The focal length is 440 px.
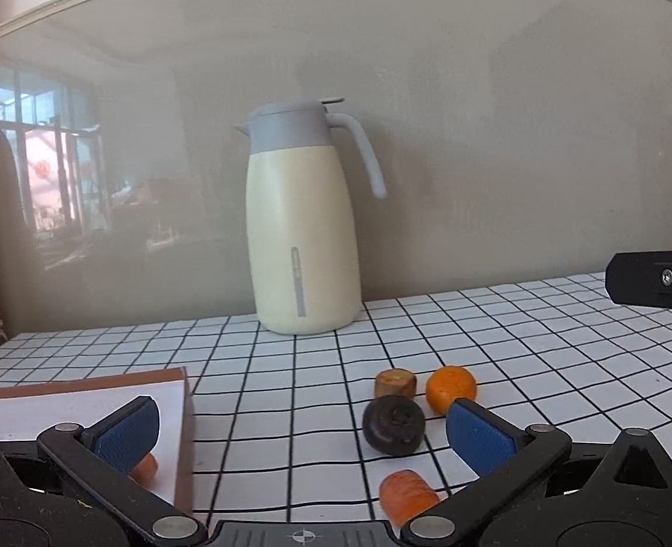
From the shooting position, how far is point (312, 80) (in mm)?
590

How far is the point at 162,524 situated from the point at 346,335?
17.61 inches

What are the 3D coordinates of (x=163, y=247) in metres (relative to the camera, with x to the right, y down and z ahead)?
(-0.257, -0.041, 0.620)

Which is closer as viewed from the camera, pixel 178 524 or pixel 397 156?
pixel 178 524

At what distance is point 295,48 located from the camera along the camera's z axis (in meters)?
0.580

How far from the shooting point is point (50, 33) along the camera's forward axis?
0.537 metres

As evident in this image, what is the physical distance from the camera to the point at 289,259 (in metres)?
0.489

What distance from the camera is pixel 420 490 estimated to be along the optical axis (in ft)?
0.679

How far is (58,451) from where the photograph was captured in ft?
0.239

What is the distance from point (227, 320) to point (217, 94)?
12.87 inches

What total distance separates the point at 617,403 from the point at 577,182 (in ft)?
1.542

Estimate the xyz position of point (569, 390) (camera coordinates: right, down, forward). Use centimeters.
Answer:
(19.6, 9.4, 32.0)

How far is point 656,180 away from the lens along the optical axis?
2.129 feet

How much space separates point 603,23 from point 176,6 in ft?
2.401

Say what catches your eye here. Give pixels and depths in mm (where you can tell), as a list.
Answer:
- brown stub (396,383): 330 mm
- cream thermos jug (302,230): 487 mm
- small mandarin (451,389)
- orange carrot-like chunk (407,495): 205 mm
- shallow cardboard box (185,418): 259 mm

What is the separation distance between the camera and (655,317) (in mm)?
433

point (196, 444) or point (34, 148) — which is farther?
point (34, 148)

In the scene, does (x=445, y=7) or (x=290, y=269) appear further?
(x=445, y=7)
